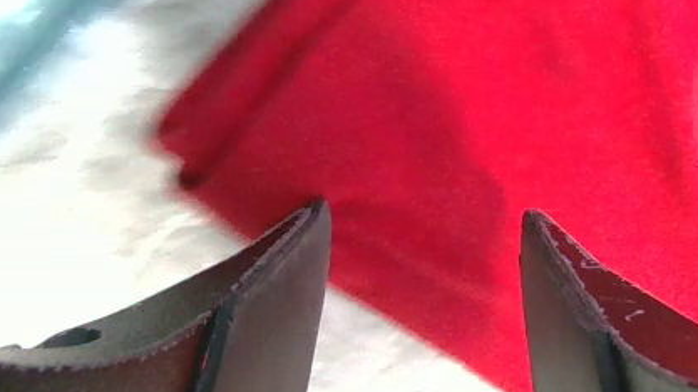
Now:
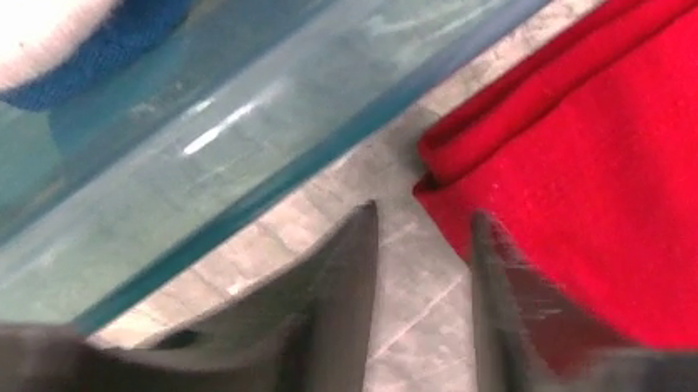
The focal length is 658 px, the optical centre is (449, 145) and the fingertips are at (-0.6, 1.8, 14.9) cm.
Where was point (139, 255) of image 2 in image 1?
out of view
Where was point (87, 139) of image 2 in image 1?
out of view
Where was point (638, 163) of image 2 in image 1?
[422, 104]
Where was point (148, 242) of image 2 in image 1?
out of view
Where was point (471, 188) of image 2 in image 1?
[232, 165]
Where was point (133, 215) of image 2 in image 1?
out of view
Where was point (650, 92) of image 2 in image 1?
[414, 15]
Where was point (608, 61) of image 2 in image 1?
out of view
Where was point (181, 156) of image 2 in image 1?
out of view
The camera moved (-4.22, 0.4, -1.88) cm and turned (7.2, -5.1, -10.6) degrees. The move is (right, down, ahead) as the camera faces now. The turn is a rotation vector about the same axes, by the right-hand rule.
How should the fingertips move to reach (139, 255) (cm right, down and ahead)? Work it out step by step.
Same point in image 1: out of view, so can't triangulate
Estimated depth ~ 15.3 cm
Right of the camera = (x - centre x) * depth / focal length = (139 - 449) * 15.3 / 658 = -7.2 cm
Down from the camera = (y - centre y) * depth / focal length = (255 - 145) * 15.3 / 658 = 2.6 cm
Offset = (right, down, depth) - fingertips = (-7.2, 2.6, 15.3) - (-0.6, 1.8, 14.9) = (-6.6, 0.8, 0.4) cm
Between the fingers? no
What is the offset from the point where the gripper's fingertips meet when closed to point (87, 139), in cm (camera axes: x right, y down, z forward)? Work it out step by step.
Same point in image 1: out of view, so can't triangulate
Estimated depth ~ 14.2 cm
Right of the camera = (x - centre x) * depth / focal length = (87 - 449) * 14.2 / 658 = -7.8 cm
Down from the camera = (y - centre y) * depth / focal length = (139 - 145) * 14.2 / 658 = -0.1 cm
Offset = (right, down, depth) - fingertips = (-7.8, -0.1, 14.2) - (-0.6, 1.8, 14.9) = (-7.2, -1.9, -0.7) cm
Between the fingers? no
